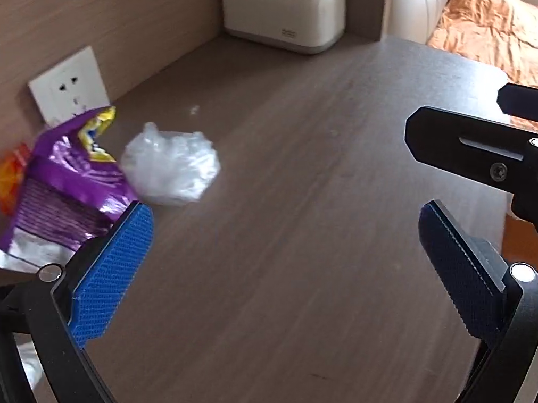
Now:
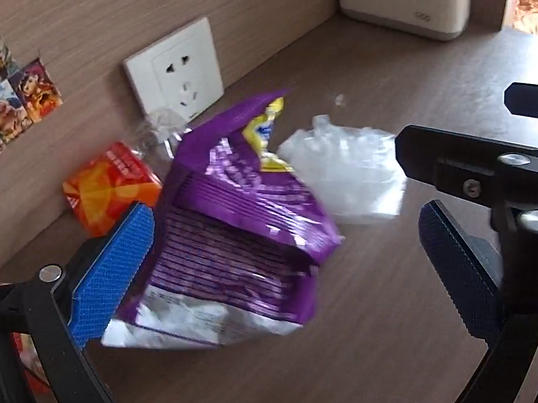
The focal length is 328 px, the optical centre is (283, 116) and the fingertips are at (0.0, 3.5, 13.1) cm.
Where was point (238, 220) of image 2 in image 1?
[64, 188]
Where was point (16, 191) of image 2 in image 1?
out of view
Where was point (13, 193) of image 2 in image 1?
out of view
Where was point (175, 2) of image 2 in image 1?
[66, 35]
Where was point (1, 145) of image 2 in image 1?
out of view
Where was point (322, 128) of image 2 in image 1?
[147, 132]
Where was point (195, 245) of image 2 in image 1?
[41, 203]
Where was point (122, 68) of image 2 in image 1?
[27, 88]
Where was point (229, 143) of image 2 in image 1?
[69, 140]
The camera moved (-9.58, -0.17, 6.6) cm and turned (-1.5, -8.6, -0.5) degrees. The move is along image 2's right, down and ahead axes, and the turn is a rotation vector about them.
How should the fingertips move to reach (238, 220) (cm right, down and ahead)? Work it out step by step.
Match in image 1: (64, 188)
Lens distortion: too large to triangulate
Depth by eye ≈ 12.7 cm
Right of the camera ≈ -1.8 cm
Down from the camera ≈ 4.2 cm
From the fingertips = (right, down, depth) - fingertips = (-1.8, 4.2, 12.7) - (0.0, 3.5, 13.1) = (-1.8, 0.7, -0.4) cm
Between the fingers? yes
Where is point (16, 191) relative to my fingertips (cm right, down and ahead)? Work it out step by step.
Match in image 1: out of view, so can't triangulate
Depth by eye ≈ 18.1 cm
Right of the camera ≈ -20.0 cm
Down from the camera ≈ 5.6 cm
From the fingertips = (right, down, depth) - fingertips = (-20.0, 5.6, 18.1) - (0.0, 3.5, 13.1) = (-20.0, 2.1, 5.0) cm
Between the fingers? no
